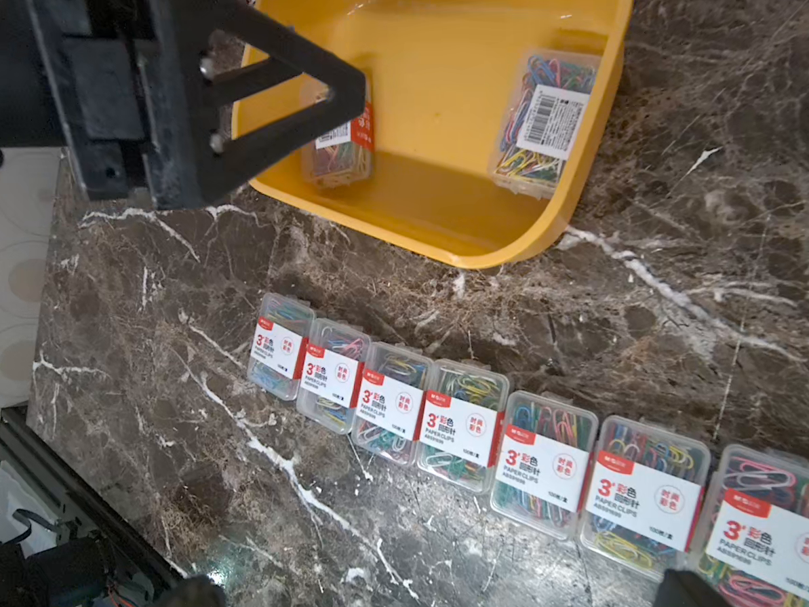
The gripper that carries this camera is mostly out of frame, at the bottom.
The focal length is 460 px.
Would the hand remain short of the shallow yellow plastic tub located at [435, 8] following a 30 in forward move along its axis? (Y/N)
N.
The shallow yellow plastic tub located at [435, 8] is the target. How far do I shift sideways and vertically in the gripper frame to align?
0.2 in left, 5.4 in up.
